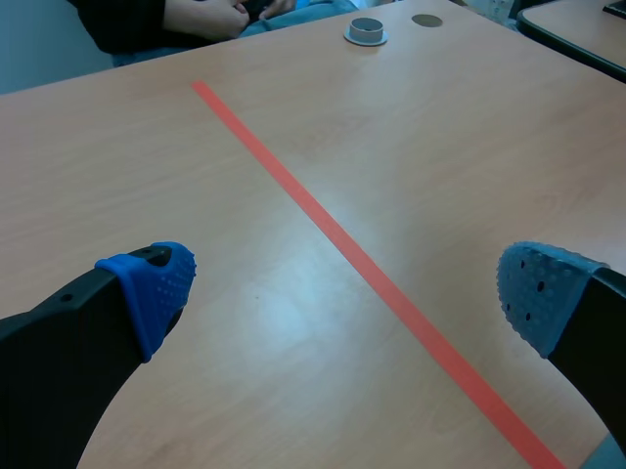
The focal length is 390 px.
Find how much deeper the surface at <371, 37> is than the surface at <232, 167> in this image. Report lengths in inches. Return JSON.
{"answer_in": 6.8}
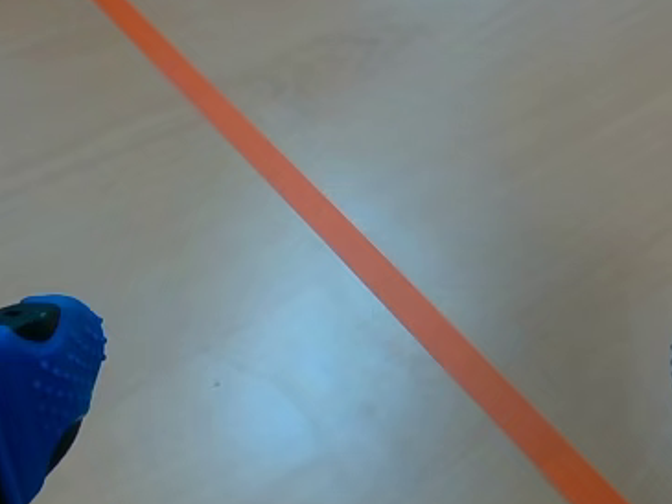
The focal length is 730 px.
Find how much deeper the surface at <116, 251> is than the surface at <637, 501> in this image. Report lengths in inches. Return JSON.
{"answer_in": 2.7}
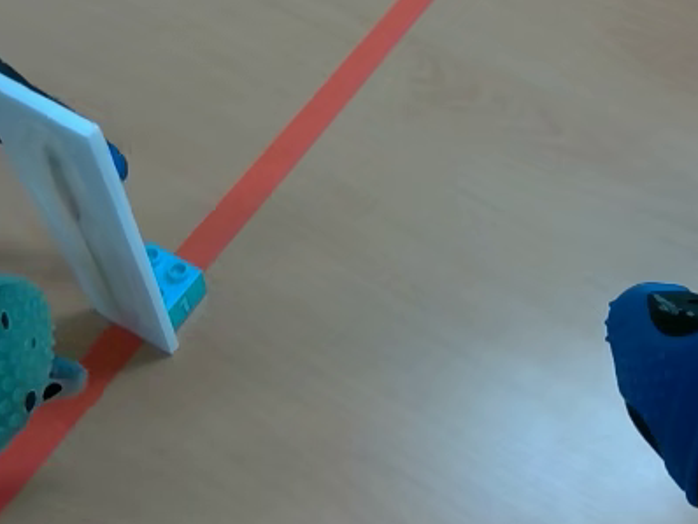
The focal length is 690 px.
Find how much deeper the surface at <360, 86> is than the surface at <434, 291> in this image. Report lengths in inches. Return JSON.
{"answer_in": 3.0}
